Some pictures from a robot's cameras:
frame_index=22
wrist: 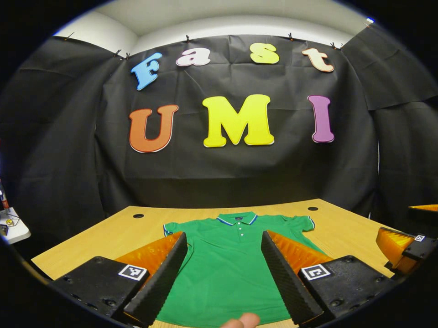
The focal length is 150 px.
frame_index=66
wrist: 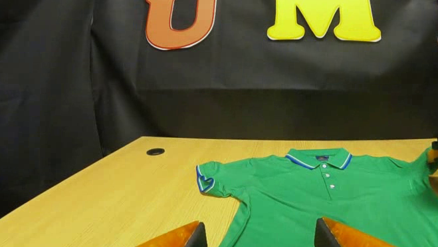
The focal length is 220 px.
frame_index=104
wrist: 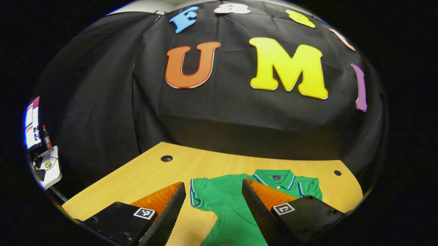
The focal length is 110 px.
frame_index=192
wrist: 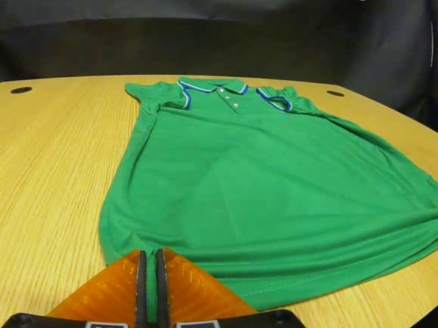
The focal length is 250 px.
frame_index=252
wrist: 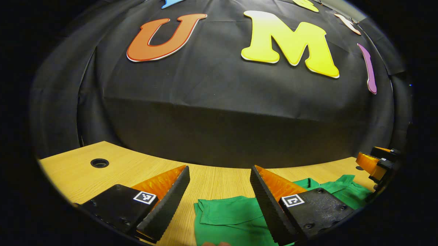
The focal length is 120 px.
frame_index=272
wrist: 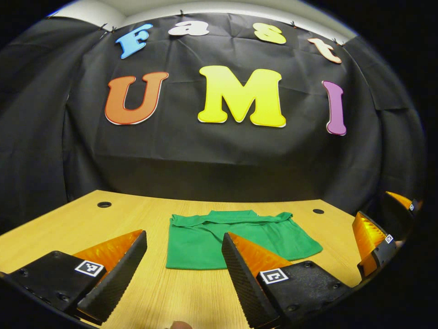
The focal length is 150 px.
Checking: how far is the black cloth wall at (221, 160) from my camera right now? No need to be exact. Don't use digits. Forty-nine centimetres
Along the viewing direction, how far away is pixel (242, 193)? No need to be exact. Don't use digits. Fifty-one centimetres
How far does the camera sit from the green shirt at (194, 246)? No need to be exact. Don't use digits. Twenty-five centimetres
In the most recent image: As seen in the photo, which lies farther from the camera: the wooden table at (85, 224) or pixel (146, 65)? Pixel (146, 65)
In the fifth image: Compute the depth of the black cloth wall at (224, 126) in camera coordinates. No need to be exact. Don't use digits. Thirty centimetres
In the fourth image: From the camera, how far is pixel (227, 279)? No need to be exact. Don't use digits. Fourteen centimetres
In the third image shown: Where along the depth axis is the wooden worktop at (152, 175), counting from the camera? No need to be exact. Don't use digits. Thirty centimetres
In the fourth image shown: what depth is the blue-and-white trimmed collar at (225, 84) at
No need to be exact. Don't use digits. Fifty centimetres
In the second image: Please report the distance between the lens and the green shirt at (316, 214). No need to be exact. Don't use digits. Twenty-seven centimetres
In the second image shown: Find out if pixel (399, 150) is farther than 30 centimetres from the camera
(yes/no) Yes
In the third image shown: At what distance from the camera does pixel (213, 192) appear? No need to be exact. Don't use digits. Twenty-six centimetres
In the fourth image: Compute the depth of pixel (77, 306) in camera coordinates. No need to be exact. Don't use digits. Seven centimetres
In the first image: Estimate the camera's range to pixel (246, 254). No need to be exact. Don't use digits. Thirty-one centimetres
